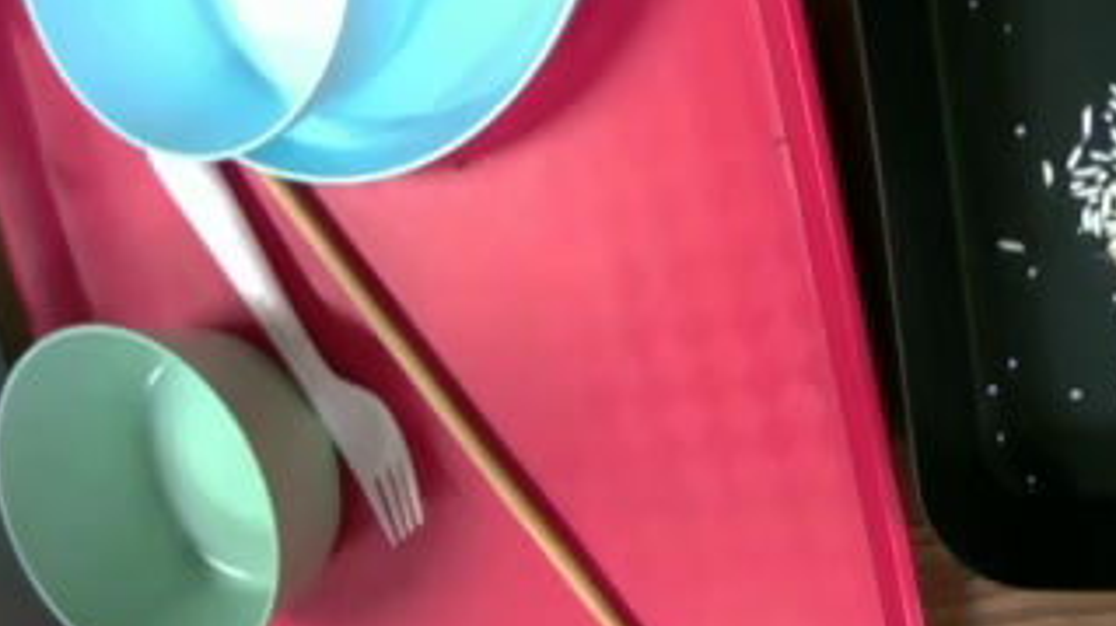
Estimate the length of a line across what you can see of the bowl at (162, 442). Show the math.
Real size: about 11.6 cm
Opposite edges: (1, 503), (337, 503)
Size in pixels = 337 - 1 = 336 px
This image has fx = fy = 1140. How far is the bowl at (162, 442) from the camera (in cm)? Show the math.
Depth = focal length * real size / size in pixels = 1140 * 11.6 / 336 = 39.4 cm
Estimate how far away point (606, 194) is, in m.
0.326
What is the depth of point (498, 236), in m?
0.342
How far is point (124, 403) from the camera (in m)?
0.394
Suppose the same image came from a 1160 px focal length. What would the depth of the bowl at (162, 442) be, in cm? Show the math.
Depth = focal length * real size / size in pixels = 1160 * 11.6 / 336 = 40.0 cm
